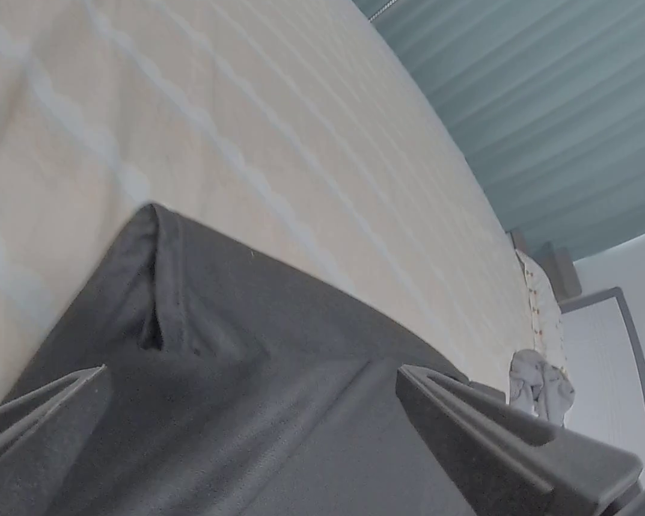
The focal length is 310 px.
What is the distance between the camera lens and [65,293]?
102 mm

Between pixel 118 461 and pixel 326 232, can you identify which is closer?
pixel 118 461

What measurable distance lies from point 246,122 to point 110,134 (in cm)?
11.5

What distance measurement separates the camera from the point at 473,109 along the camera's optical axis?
1276 mm

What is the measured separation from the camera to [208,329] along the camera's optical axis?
14.8 cm

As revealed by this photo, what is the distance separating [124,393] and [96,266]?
0.058m

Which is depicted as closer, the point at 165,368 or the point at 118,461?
the point at 118,461

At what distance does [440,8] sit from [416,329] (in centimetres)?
132.6

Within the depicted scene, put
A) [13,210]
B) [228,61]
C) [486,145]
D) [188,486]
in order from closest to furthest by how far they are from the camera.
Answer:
[13,210]
[188,486]
[228,61]
[486,145]

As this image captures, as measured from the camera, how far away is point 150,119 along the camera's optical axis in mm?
159

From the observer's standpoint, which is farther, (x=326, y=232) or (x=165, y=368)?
(x=326, y=232)

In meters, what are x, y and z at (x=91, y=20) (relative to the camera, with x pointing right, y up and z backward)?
(-0.151, 0.164, -0.137)

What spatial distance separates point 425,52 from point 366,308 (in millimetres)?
1332

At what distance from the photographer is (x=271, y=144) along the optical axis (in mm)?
244

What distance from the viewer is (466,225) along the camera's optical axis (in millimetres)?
707

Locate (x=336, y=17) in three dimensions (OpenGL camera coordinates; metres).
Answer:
(0.059, 0.544, -0.602)

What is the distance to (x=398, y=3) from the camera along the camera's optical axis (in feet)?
3.435

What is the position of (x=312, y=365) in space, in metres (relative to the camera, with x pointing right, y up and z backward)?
(-0.005, -0.069, -0.197)

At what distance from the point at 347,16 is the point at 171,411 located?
3.032 ft

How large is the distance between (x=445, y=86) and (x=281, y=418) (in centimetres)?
146.7

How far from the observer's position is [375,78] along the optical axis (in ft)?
1.957

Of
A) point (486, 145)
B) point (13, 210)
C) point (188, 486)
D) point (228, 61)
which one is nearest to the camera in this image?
point (13, 210)

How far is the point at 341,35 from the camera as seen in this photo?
1.815 feet
